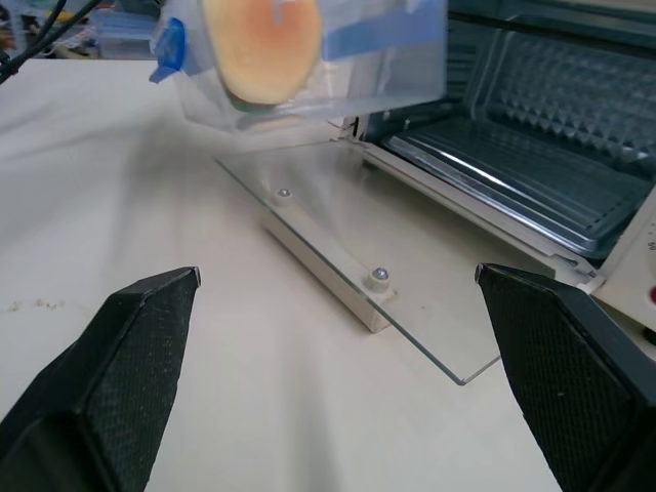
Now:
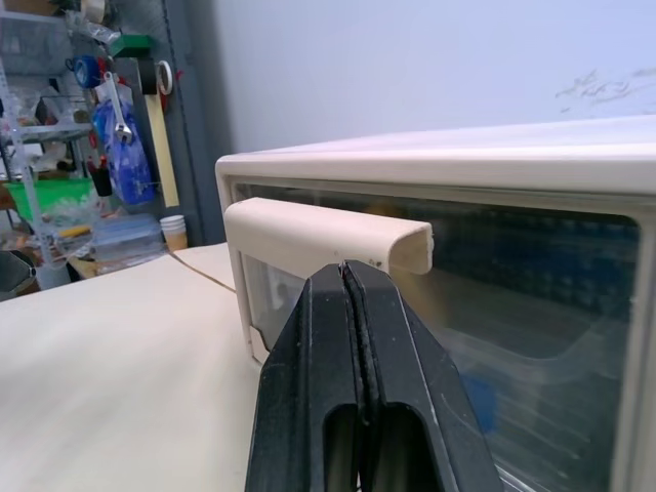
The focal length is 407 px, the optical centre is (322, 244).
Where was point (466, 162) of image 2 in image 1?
out of view
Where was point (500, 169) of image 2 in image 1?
out of view
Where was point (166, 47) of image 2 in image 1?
out of view
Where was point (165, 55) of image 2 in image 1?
out of view
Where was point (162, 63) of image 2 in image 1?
out of view
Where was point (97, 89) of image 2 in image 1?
out of view
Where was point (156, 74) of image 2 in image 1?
out of view
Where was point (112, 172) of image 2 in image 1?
out of view
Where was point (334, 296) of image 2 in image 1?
on the gripper
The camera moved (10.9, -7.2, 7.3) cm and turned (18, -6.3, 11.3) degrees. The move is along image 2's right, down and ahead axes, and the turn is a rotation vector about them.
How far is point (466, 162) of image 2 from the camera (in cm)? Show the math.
Same point in image 1: out of view, so can't triangulate
Depth ≈ 15.7 cm
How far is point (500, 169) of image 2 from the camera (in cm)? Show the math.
Same point in image 1: out of view, so can't triangulate
Depth ≈ 14.8 cm
